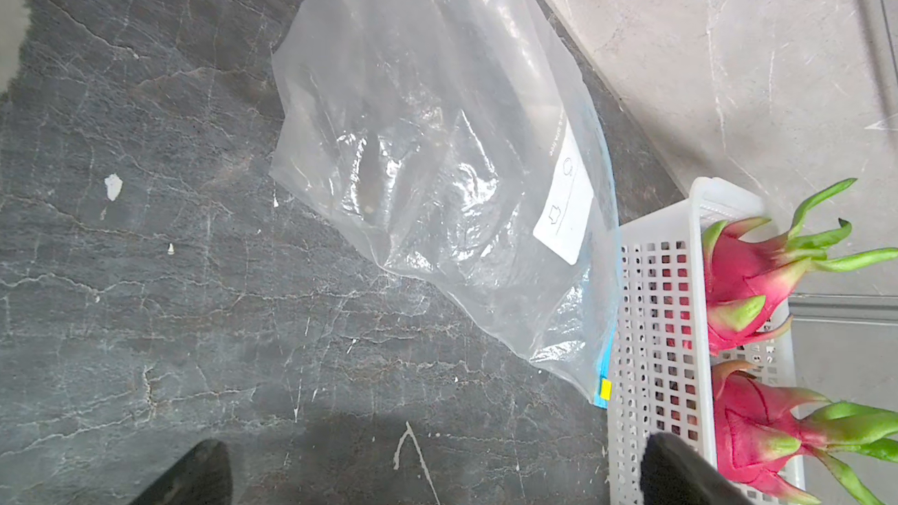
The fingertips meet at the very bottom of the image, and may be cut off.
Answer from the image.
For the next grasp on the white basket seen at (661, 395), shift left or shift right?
Right
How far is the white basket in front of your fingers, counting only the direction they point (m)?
Roughly 0.215 m
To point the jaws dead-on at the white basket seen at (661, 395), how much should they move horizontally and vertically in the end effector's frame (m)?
Right 0.187 m, down 0.217 m
